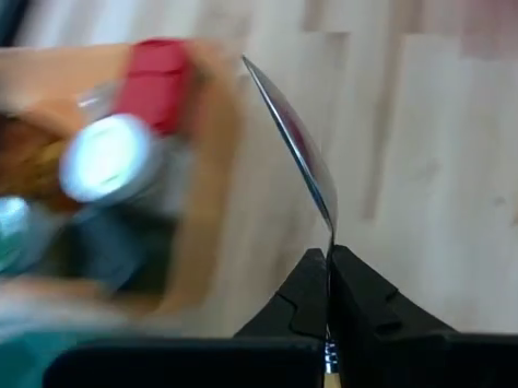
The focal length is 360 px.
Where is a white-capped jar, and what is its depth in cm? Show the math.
Pixel: (106, 159)
Edges: (73, 198), (146, 126)
Size in pixels = √((146 - 73)² + (198 - 126)²) = 103 px
Actual size ≈ 5.2 cm
Depth = focal length × actual size / size in pixels = 360 × 5.2 / 103 = 18.2 cm
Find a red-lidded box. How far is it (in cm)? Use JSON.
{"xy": [159, 71], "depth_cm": 21.9}
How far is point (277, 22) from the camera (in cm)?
30.9
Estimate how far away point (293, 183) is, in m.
0.270
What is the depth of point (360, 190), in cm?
25.7
